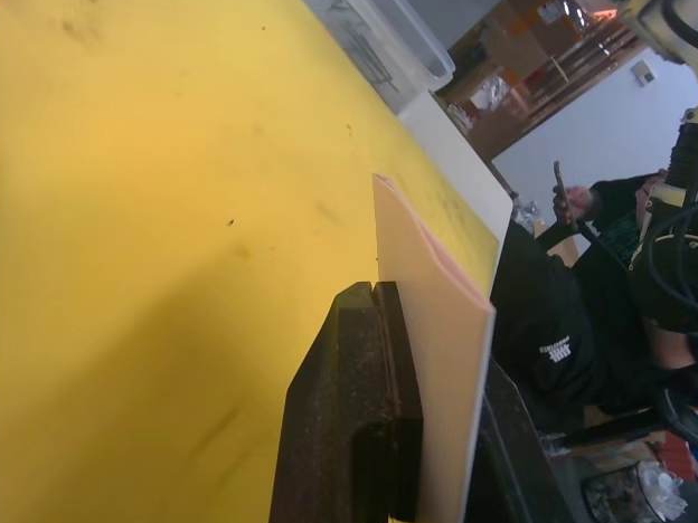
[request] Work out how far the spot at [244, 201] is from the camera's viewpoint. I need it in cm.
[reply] 19.0 cm
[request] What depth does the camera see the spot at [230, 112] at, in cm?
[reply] 21.5 cm
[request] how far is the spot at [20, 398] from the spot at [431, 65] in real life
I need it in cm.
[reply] 44.6 cm
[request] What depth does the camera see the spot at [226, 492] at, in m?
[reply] 0.122 m
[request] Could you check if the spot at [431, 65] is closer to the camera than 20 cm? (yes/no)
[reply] no
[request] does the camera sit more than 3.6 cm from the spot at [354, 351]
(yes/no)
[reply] yes
